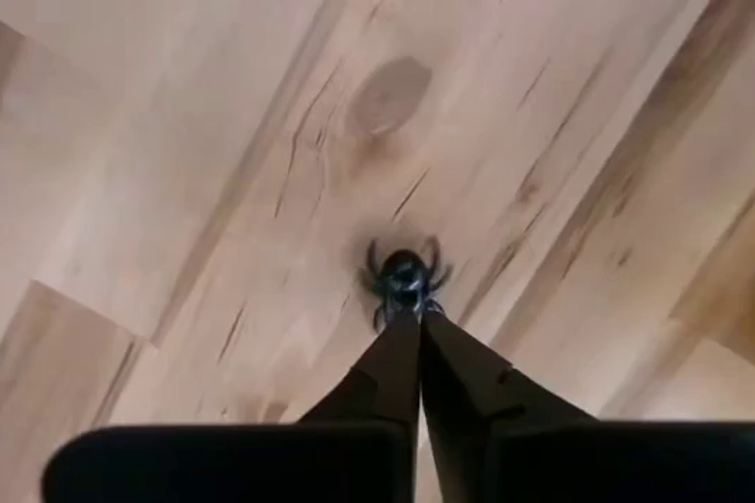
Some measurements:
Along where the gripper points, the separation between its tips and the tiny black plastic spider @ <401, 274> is 0.03 meters.
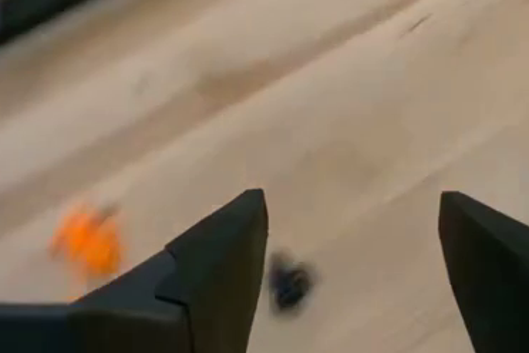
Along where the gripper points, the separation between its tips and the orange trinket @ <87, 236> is 0.11 meters.
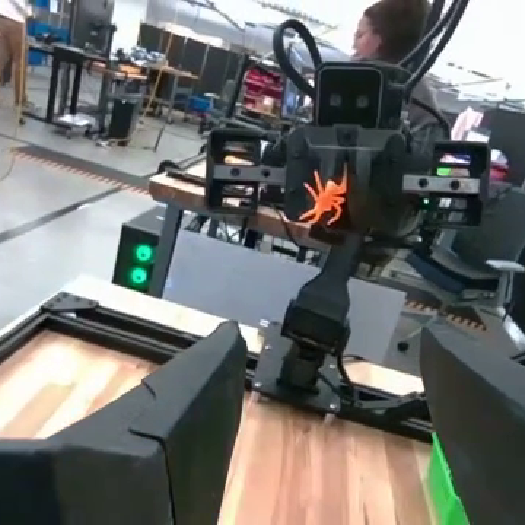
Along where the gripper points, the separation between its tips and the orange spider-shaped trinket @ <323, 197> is 0.16 meters.
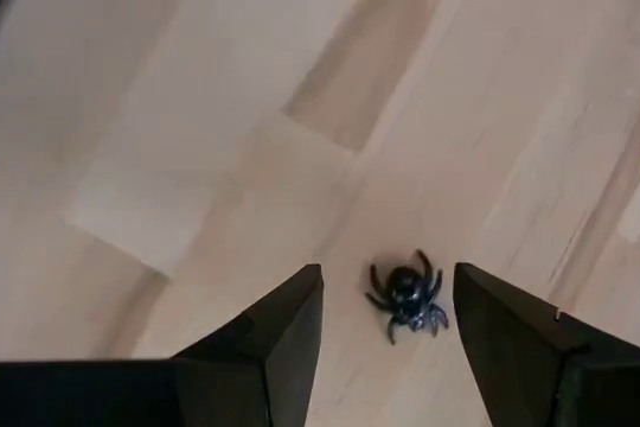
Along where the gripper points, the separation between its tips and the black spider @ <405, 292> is 0.02 meters.
